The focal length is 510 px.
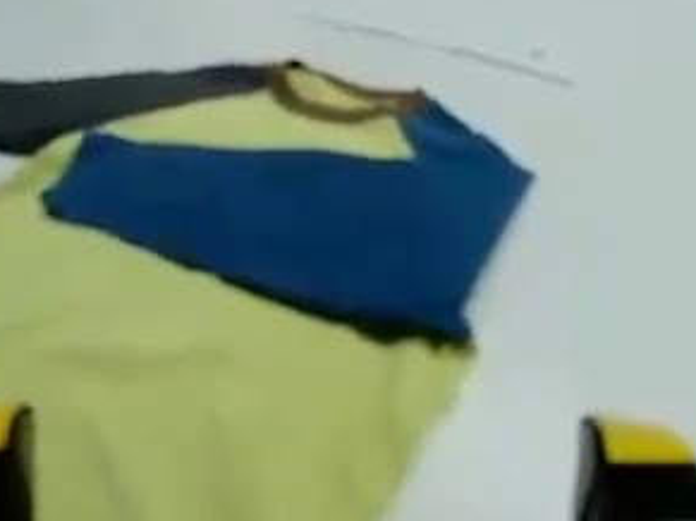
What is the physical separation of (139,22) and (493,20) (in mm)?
441

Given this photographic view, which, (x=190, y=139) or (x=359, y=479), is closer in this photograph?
(x=359, y=479)

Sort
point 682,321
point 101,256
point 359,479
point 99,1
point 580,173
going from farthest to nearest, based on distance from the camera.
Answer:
1. point 99,1
2. point 580,173
3. point 101,256
4. point 682,321
5. point 359,479

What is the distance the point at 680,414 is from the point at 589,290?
92mm

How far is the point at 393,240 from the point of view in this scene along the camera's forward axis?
285 millimetres

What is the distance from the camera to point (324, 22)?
0.509m

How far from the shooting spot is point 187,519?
187 millimetres

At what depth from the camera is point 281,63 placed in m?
0.422

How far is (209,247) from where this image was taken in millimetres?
288

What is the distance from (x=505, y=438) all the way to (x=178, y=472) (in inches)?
5.79

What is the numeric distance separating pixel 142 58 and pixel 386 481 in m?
0.471

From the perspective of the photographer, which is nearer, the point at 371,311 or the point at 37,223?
the point at 371,311

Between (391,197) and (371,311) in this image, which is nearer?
(371,311)

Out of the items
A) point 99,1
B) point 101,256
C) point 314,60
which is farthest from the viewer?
point 99,1

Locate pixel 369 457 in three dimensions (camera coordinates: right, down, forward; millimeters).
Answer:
(11, 88, 211)

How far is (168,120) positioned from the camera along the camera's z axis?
0.380 meters

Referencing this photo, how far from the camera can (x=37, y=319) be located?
25.5 centimetres

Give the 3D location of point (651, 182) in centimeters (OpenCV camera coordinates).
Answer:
(22.9, -4.9, 32.4)

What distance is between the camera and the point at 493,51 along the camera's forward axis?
45.5 cm

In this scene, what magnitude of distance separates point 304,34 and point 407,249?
1.047 ft

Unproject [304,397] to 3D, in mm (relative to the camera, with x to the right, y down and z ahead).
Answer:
(-19, 65, 228)

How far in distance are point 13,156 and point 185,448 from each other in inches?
12.70

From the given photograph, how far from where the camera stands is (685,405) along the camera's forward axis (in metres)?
0.215
